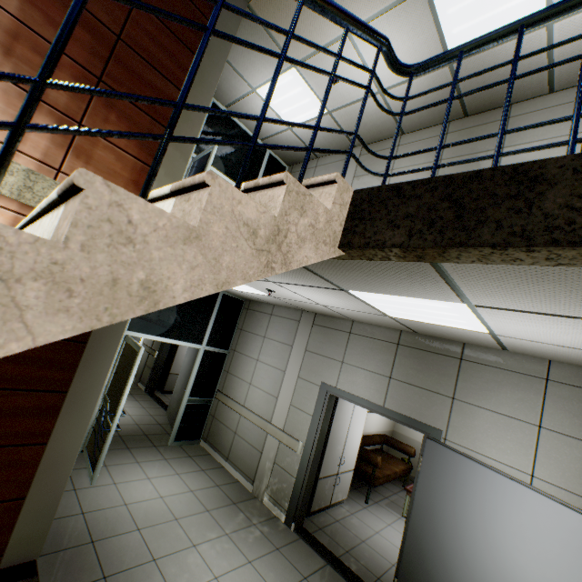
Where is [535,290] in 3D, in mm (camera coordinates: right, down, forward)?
(1168, -2, 1393)

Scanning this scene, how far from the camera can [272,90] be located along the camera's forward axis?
1106 mm

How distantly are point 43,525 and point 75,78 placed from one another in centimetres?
429

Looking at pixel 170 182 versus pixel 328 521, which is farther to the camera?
pixel 328 521

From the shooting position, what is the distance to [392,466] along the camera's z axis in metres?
6.82

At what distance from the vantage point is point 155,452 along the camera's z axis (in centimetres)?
542

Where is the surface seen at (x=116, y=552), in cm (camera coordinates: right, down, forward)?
(-189, 284, 316)

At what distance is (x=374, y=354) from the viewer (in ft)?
14.4

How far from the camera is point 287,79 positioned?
191 inches

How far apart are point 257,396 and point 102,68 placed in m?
5.22

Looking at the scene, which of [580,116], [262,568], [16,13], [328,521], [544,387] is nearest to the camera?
[580,116]

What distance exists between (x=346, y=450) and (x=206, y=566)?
2905mm

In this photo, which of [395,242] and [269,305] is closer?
[395,242]

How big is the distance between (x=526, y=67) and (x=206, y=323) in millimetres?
6406

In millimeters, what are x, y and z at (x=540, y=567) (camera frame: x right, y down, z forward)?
(2086, 2314, 2432)

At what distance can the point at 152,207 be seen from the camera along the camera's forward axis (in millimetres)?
759

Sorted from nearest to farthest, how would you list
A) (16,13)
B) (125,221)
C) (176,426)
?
(125,221), (16,13), (176,426)

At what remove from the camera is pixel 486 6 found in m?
3.20

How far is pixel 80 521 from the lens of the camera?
342 centimetres

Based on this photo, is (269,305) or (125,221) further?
(269,305)

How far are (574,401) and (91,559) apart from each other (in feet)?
16.9

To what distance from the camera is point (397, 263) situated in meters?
1.57

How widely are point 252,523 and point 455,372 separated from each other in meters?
3.60
